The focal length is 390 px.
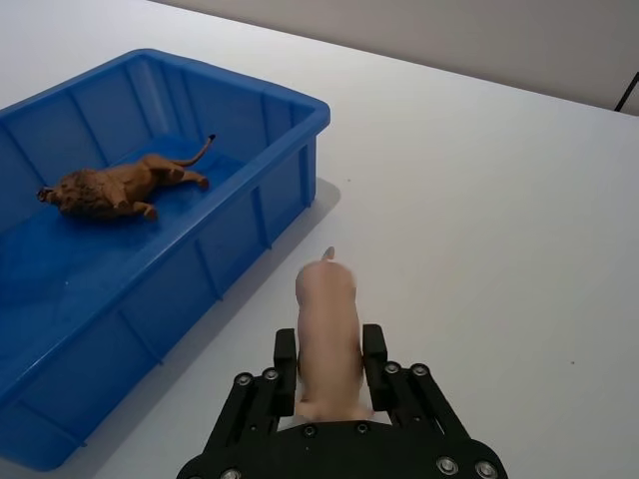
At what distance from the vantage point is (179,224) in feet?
0.580

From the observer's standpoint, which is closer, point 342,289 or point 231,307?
point 342,289

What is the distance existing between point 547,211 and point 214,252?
232 mm

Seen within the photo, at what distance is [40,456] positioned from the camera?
0.531 feet

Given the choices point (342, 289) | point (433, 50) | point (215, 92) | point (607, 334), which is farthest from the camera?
point (433, 50)

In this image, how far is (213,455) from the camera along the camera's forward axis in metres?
0.104

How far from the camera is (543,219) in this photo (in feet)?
0.899

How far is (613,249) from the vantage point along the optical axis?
9.96 inches

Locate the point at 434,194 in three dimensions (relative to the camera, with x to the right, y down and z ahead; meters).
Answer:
(0.088, -0.034, 0.295)

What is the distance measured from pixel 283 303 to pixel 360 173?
13.3cm

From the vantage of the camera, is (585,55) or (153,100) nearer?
(153,100)

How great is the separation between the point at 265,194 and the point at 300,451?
0.489ft

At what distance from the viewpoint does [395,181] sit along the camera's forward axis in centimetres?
30.5

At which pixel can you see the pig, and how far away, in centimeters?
(327, 308), 17.3 centimeters

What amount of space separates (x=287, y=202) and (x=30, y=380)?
0.533 feet

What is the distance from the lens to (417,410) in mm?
130

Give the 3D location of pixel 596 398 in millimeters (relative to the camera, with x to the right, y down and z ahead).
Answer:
(138, 79, 192)

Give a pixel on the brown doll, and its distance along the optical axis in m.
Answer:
[116,188], 0.257 m

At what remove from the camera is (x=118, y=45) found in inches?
19.15
